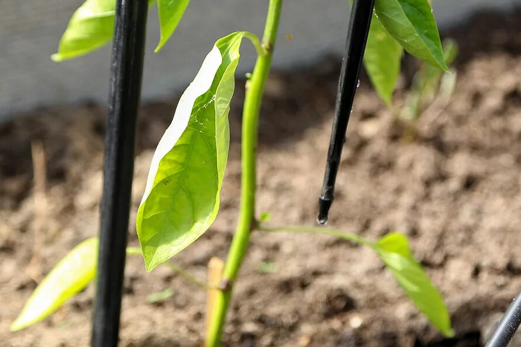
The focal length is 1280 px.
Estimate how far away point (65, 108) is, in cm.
62.5
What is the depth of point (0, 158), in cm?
59.8
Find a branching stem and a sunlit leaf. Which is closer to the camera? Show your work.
Branching stem: at (245, 166), depth ≈ 42.7 cm
Sunlit leaf: at (190, 160), depth ≈ 36.1 cm
Depths: 36.1 < 42.7
Closer to the camera: sunlit leaf
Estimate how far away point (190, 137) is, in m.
0.360
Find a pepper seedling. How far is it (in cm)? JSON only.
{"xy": [216, 82], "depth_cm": 36.6}
